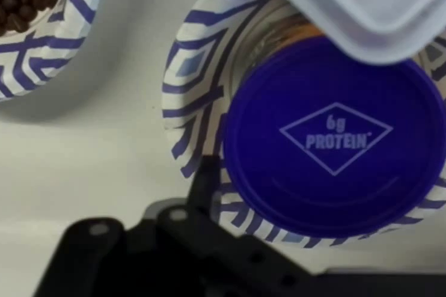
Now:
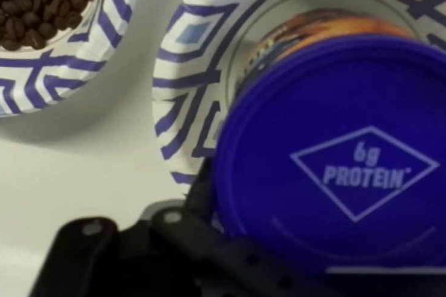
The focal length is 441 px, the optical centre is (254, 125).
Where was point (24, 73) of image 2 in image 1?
[11, 58]
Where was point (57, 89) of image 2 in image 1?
[43, 69]
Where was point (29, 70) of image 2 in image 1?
[15, 53]
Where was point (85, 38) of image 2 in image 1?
[60, 17]
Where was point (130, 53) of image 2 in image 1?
[110, 26]
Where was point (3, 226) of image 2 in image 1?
[20, 202]
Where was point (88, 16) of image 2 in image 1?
out of view
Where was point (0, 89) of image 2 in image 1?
out of view
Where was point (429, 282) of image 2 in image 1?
on the gripper
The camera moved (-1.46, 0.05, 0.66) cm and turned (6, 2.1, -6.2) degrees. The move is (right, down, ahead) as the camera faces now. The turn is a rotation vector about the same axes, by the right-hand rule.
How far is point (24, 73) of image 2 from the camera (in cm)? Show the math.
Same point in image 1: (11, 58)
Lens distortion: small
With the camera's turn undone = (11, 58) rotated by (-6, -2.1, 6.2) degrees = (-1, 77)
Disparity in x = -1 - 24 = -25 px
Pixels from centre = -1 - 254 = -255 px
Depth = (focal length × move right - pixels from centre × move ahead) / disparity = (441 × (-1.46) - (-255) × 0.66) / (-25) = (-643.86 - (-168.3)) / (-25) = -475.56 / (-25) = 19.0 cm
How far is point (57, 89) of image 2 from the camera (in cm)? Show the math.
Same point in image 1: (43, 69)
Lens distortion: small
With the camera's turn undone = (43, 69) rotated by (-6, -2.1, 6.2) degrees = (30, 91)
Disparity in x = 30 - 57 = -27 px
Pixels from centre = 30 - 254 = -224 px
Depth = (focal length × move right - pixels from centre × move ahead) / disparity = (441 × (-1.46) - (-224) × 0.66) / (-27) = (-643.86 - (-147.84)) / (-27) = -496.02 / (-27) = 18.4 cm
